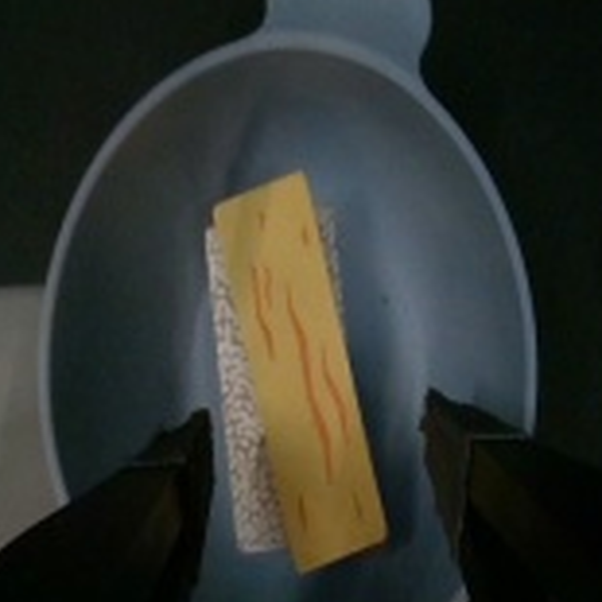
Depth-wise, of point 588,289 and point 483,374, the nearer is point 483,374.
Seen from the camera, of point 48,203 and point 452,363 the further one is point 48,203.
Point 568,386 lies at roughly 192 mm from the camera.
The z-distance from the camera to point 596,405 is 191 mm.
In this image, the depth of point 409,231 is roughly 179 mm.
